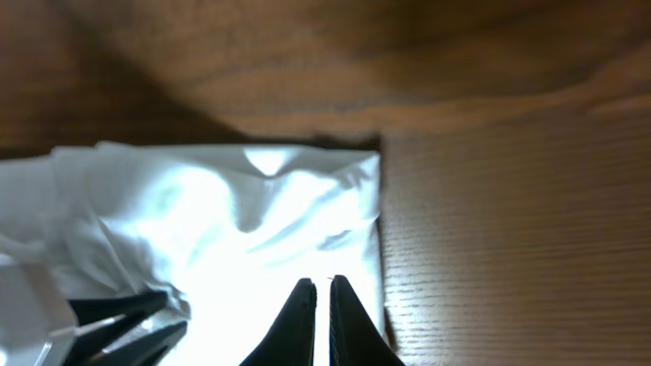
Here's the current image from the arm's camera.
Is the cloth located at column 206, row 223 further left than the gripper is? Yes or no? yes
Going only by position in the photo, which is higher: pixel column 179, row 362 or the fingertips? the fingertips
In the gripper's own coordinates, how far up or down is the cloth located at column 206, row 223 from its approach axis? down by 3.2 cm
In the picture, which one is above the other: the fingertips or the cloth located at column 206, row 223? the cloth located at column 206, row 223
